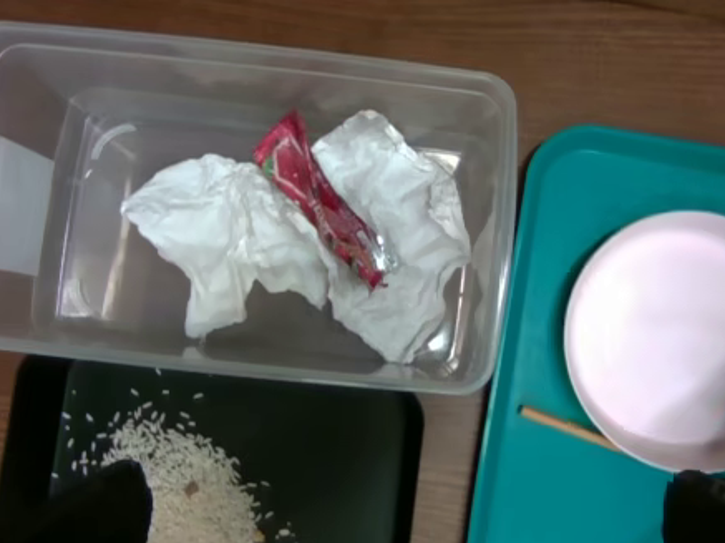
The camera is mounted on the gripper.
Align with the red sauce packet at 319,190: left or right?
left

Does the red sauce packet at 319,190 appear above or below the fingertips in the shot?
above

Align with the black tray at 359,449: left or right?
left

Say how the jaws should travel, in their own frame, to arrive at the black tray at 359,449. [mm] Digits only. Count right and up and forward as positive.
(-37, -197, 234)

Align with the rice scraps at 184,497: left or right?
left

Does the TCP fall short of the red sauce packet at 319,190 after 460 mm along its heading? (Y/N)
N

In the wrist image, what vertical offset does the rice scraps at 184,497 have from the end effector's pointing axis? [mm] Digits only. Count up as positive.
-223

